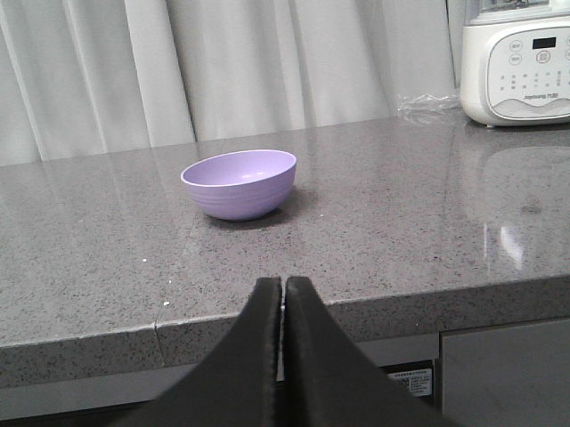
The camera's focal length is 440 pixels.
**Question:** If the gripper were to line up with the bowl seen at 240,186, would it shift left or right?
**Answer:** My answer: left.

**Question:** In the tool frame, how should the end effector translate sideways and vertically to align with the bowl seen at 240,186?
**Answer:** You'd move 4.2 cm left and 7.8 cm down.

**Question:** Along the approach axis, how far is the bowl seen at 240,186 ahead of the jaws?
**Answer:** The bowl seen at 240,186 is 32.6 cm ahead.

